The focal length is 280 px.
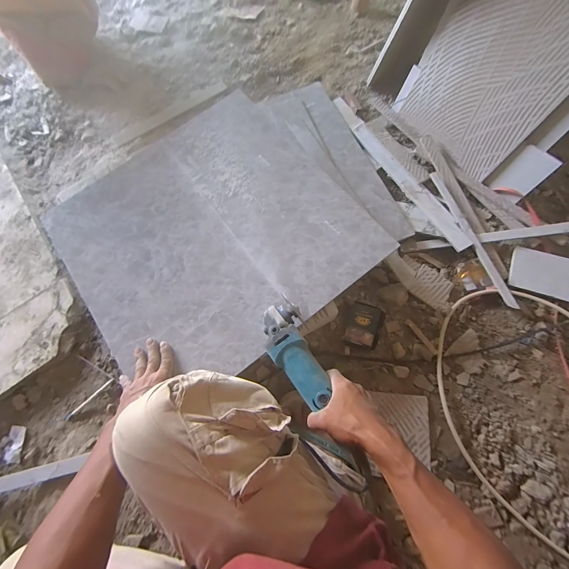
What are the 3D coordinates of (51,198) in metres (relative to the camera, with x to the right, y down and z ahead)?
(-0.686, -0.253, 0.827)

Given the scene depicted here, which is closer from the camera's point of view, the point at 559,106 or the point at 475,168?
the point at 559,106

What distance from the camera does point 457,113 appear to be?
2.346ft

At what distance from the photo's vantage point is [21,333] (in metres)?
0.681

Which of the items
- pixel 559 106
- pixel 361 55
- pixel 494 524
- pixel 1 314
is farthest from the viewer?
pixel 361 55

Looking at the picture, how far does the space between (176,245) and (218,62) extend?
0.789 meters

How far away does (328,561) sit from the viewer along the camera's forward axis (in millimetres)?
313

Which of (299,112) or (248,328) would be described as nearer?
(248,328)

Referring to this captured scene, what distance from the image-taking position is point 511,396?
1.952 ft

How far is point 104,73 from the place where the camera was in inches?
39.80

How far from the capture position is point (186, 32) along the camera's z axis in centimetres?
105.7

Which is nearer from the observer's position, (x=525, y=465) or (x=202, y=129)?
(x=525, y=465)

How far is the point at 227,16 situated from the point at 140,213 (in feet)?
3.178

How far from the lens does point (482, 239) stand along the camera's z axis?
0.687 meters

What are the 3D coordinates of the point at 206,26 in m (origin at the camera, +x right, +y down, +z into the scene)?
(-0.295, -0.974, 1.058)

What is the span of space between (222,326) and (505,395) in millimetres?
614

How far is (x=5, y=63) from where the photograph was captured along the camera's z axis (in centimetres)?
105.7

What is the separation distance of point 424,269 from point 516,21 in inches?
20.81

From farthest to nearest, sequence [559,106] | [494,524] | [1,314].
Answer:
[1,314] → [559,106] → [494,524]

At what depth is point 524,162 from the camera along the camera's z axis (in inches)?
25.93

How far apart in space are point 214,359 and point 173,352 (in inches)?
3.46

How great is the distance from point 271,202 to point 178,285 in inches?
10.78

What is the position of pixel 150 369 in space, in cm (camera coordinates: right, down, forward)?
(-24.7, 15.7, 51.7)
